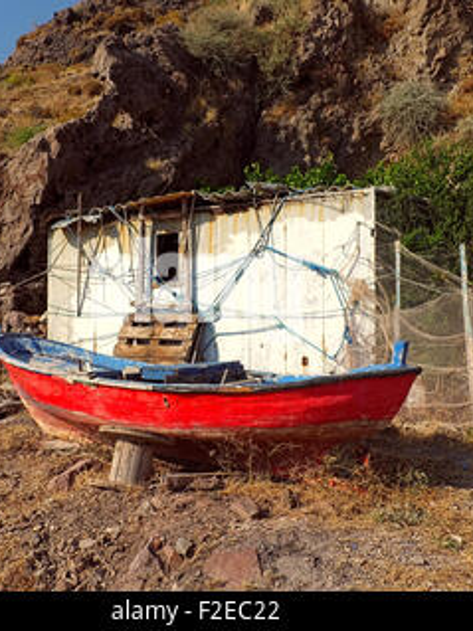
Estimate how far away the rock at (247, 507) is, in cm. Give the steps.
Edge pixels: (233, 500), (260, 517)
True size ≈ 30.0 cm
Size in the image = √((260 - 233)² + (517 - 500)²) = 32 px
Focal length ≈ 560 px
Distance from the camera = focal length × true size / size in the image = 560 × 30.0 / 32 = 525.0 cm
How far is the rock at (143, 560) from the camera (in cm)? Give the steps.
Edge pixels: (149, 540), (149, 576)
True size ≈ 27.9 cm
Size in the image = 576 - 540 = 36 px
Distance from the camera = focal length × true size / size in the image = 560 × 27.9 / 36 = 434.0 cm
